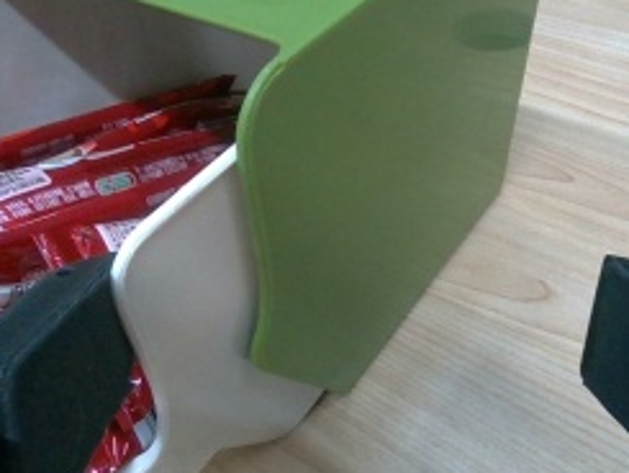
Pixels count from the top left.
> Can you tell how much farther the camera is from the green sleeve at (388, 145) than from the white tray wall at (188, 325)? (Unit: cm) A rough figure will do. Spell it out.
Four centimetres
> Give me the direct distance from the white tray wall at (188, 325) to the point at (127, 196). (Unit: cm) A rough figure will do. Spell it out.
Nine centimetres
> At what distance from the camera does the point at (609, 50) appear? (Unit: cm) A rough figure will do. Spell it out.
Thirty-one centimetres
> How much deeper does the point at (127, 196) sit in the image than the point at (91, 309)? (Unit: cm) A rough figure will do. Spell it out.
Nine centimetres
